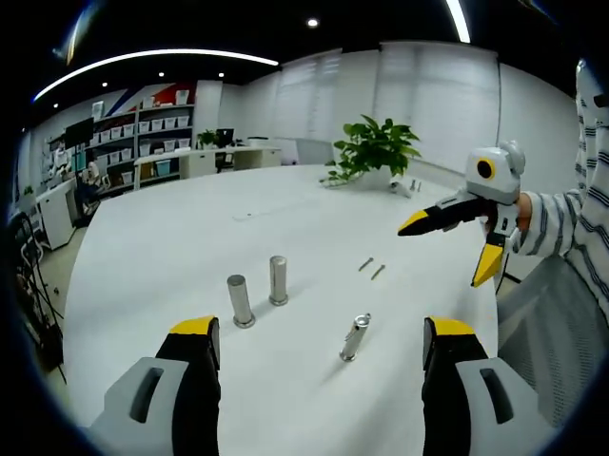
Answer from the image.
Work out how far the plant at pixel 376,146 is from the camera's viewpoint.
about 796 millimetres
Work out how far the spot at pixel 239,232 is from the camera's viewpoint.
about 407 millimetres
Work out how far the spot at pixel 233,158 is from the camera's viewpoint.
about 3637 millimetres
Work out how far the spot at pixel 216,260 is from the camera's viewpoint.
about 308 millimetres
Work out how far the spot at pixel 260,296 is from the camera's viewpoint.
about 255 millimetres
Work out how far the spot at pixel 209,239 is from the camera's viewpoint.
about 363 millimetres
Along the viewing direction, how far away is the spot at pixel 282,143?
about 3753 millimetres
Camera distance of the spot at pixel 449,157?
about 1939 millimetres
